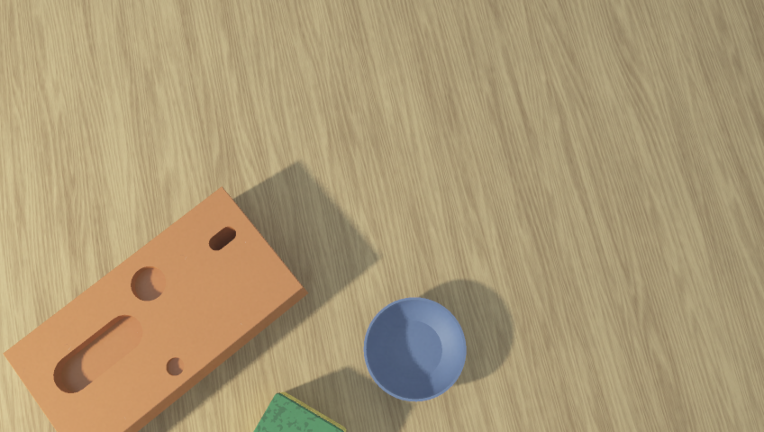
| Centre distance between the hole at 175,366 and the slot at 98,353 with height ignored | 6.0cm |
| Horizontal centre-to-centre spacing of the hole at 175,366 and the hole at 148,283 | 6.8cm |
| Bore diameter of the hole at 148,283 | 2.7cm |
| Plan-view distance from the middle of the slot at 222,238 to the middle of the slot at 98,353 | 12.7cm |
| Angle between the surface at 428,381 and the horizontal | 35° |
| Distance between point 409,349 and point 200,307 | 17.0cm |
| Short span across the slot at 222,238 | 1.3cm |
